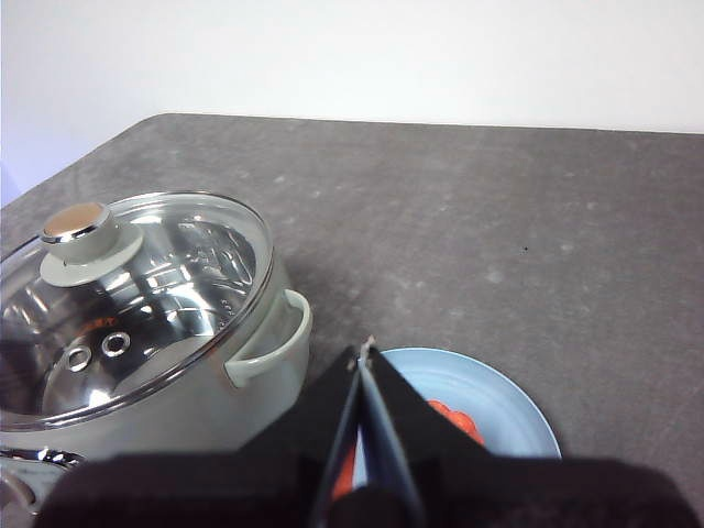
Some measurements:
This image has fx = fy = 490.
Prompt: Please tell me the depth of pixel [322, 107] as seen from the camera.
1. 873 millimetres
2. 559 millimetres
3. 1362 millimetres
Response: 1.

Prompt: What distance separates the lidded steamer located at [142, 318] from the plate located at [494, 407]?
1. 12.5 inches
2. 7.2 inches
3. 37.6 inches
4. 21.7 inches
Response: 1.

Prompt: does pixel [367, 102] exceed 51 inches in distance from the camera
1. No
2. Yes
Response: 1.

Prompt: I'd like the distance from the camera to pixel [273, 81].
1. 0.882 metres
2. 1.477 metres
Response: 1.

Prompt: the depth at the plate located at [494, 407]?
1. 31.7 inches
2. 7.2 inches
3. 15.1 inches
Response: 3.

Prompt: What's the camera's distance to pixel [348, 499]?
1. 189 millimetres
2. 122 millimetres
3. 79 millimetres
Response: 3.

